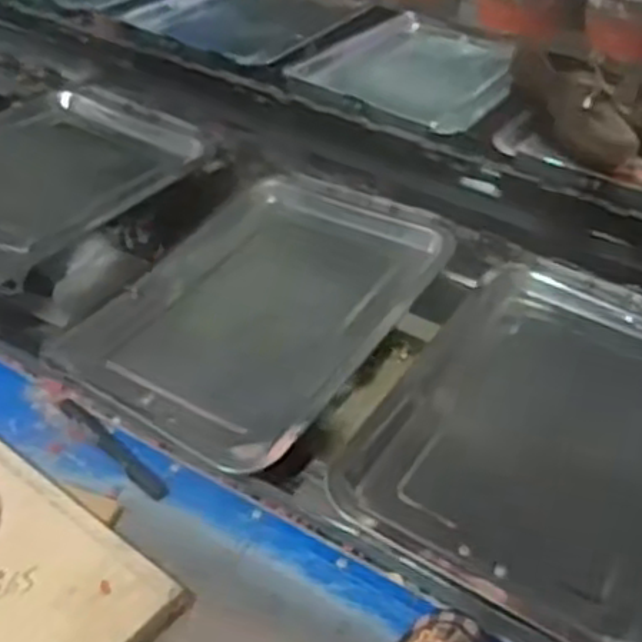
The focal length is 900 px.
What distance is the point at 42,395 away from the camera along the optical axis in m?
0.838

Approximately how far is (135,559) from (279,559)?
0.109 metres

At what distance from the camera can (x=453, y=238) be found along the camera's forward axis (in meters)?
0.917

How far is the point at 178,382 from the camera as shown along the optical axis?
84.4 centimetres

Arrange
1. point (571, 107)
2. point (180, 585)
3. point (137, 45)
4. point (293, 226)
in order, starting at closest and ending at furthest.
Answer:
point (180, 585), point (293, 226), point (571, 107), point (137, 45)

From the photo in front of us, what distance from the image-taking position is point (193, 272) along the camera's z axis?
94.6 cm

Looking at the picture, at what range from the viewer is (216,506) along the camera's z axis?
740 mm

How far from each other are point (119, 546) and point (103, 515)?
0.055 metres

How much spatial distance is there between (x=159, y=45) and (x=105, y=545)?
0.847 metres

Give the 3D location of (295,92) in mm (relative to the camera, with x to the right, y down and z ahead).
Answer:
(-33, -297, 1194)

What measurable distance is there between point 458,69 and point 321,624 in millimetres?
904

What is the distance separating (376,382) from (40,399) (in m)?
0.305

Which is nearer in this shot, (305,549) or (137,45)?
(305,549)

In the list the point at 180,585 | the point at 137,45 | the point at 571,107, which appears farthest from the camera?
the point at 137,45

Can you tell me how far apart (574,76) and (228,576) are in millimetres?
732

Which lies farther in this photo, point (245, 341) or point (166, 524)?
point (245, 341)

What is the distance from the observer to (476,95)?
1250mm

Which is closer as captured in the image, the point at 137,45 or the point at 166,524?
the point at 166,524

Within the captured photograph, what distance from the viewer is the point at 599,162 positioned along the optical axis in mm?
1070

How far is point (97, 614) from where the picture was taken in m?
0.654

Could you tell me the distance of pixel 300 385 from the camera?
32.75 inches

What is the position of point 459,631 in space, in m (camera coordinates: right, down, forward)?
(0.094, 0.212, 0.605)

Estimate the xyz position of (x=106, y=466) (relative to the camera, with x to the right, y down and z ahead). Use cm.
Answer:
(-18.2, 12.4, 77.9)
